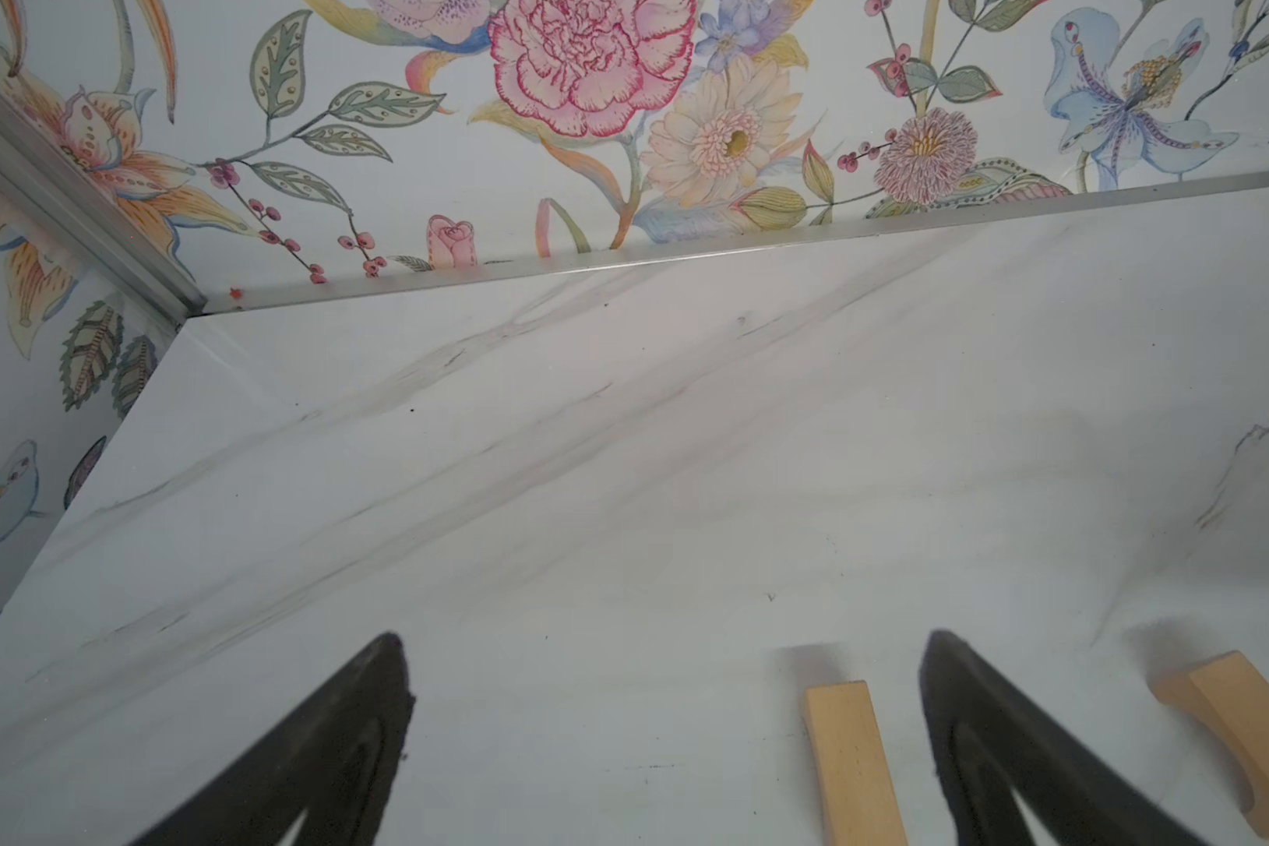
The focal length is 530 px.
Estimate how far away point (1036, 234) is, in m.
0.456
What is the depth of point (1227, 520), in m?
0.305
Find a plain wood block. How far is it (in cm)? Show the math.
Pixel: (857, 815)
Endpoints: (818, 773), (886, 761)
Span in pixels = sqrt((886 - 818)**2 + (773 - 761)**2) = 69 px
Actual span ~ 3.1 cm
Depth = focal length * actual span / span in pixels = 530 * 3.1 / 69 = 23.8 cm
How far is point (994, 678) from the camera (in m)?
0.079
